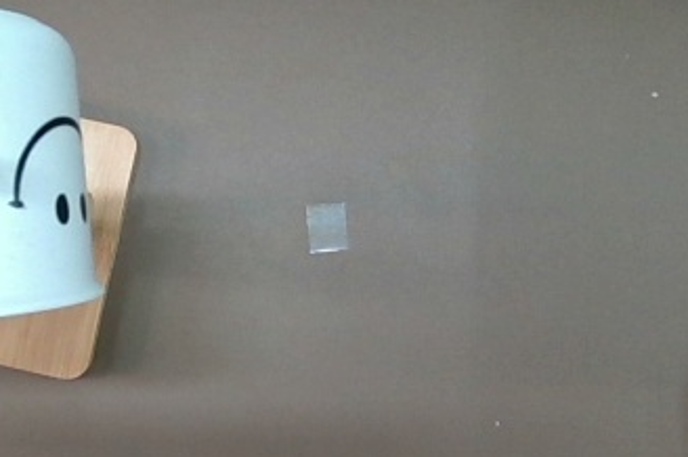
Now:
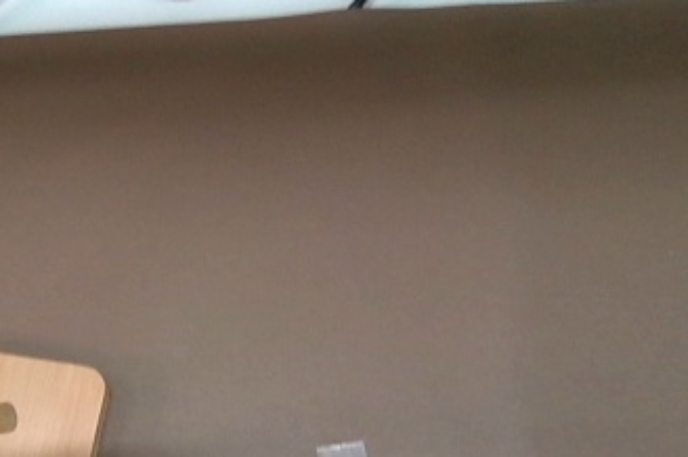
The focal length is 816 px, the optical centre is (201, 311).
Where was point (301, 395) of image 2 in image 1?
[297, 160]
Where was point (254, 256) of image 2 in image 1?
[268, 33]
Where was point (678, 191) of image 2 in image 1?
out of view
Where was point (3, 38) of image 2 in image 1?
out of view
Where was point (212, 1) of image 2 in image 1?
out of view
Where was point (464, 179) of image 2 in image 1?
out of view
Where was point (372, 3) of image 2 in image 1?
out of view
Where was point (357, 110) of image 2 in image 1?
out of view
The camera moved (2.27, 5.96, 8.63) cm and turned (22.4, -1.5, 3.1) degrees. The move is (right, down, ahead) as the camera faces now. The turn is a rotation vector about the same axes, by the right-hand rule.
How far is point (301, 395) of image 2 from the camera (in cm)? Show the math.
In image 1: (297, 160)
Lens distortion: small
With the camera's turn undone = (297, 160) rotated by (-22.4, 1.5, -3.1) degrees = (320, 477)
Parallax in y = 477 - 395 = 82 px
Pixels from centre = 477 - 311 = 166 px
Depth = (focal length · move down - pixels from centre · move ahead) / parallax = (816 · 5.96 - 166 · 8.63) / 82 = (4863.36 - 1432.58) / 82 = 3430.78 / 82 = 41.8 cm
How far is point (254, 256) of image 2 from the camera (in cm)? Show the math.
In image 1: (268, 33)
Lens distortion: small
With the camera's turn undone = (268, 33) rotated by (-22.4, 1.5, -3.1) degrees = (280, 358)
Parallax in y = 358 - 256 = 102 px
Pixels from centre = 358 - 311 = 47 px
Depth = (focal length · move down - pixels from centre · move ahead) / parallax = (816 · 5.96 - 47 · 8.63) / 102 = (4863.36 - 405.61) / 102 = 4457.75 / 102 = 43.7 cm
